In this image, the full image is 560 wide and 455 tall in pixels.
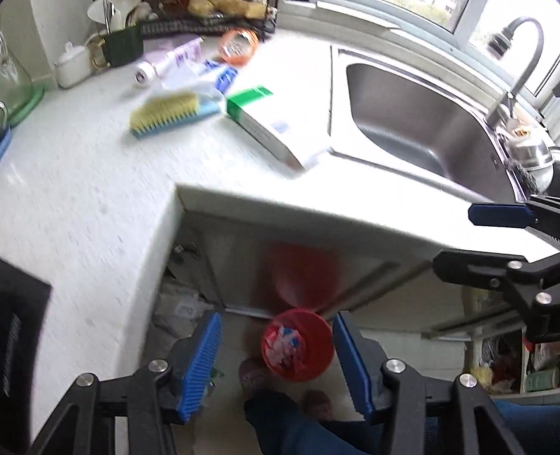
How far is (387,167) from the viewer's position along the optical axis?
0.885 ft

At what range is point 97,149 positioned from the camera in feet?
0.784

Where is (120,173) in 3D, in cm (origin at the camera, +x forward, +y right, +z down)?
(22.4, -16.2, -5.9)

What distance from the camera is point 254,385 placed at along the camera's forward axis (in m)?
0.758

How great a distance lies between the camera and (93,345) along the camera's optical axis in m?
0.143

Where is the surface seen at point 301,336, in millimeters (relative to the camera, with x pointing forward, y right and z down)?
(835, 75, 376)

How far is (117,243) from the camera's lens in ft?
0.615

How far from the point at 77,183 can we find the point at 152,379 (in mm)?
253

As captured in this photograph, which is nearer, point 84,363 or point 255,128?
point 84,363

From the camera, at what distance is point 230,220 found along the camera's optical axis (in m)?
0.265

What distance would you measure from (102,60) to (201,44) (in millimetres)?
202

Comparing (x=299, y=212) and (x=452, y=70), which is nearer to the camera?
(x=299, y=212)

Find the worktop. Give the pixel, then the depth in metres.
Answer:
(102, 184), 0.215 metres

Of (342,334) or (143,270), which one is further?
(143,270)

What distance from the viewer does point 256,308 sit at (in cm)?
79.2

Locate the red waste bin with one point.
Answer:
(299, 345)

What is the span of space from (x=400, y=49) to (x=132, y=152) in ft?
2.207

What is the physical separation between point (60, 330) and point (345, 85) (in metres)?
0.475

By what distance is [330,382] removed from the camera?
0.796 metres
